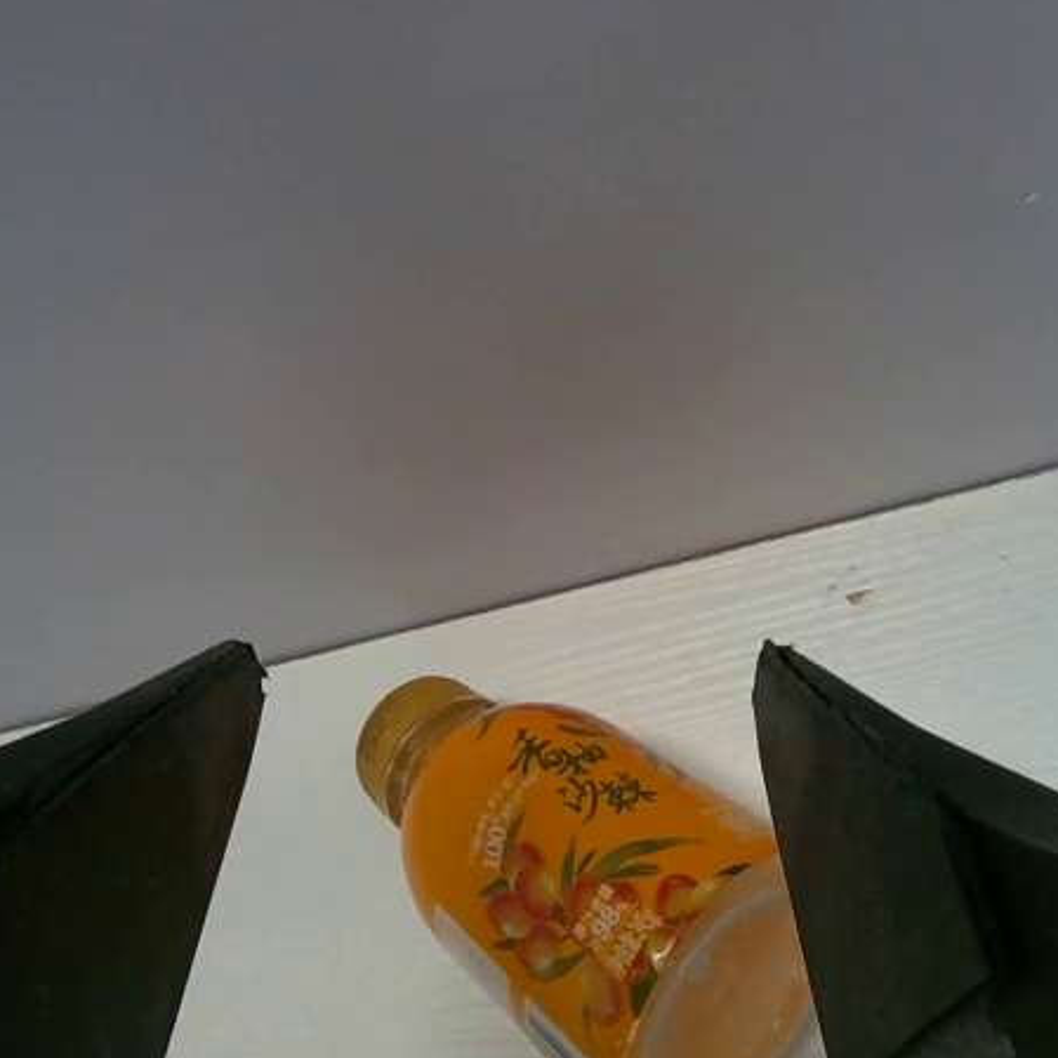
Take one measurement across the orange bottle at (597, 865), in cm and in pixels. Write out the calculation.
Physical size: about 5.7 cm
Edges: (477, 978), (689, 780)
Apparent size = sqrt((689 - 477)^2 + (978 - 780)^2) = 290 px
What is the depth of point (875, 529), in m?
0.25
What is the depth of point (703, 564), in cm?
26.3
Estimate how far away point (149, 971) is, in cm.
11.1
